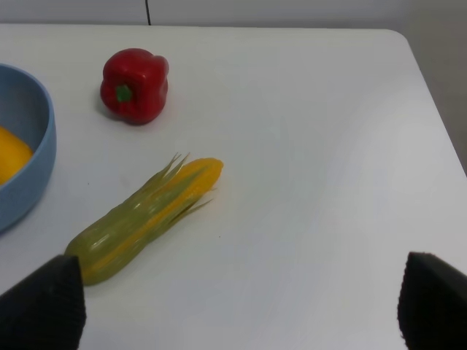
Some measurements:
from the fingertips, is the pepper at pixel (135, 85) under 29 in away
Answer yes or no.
Yes
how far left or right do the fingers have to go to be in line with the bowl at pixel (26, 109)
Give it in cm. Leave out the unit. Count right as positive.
-21.0
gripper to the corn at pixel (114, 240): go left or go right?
left
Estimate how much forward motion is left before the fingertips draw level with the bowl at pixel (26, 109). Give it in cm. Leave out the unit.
36.9
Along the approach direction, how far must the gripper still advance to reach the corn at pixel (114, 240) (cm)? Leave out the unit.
25.0
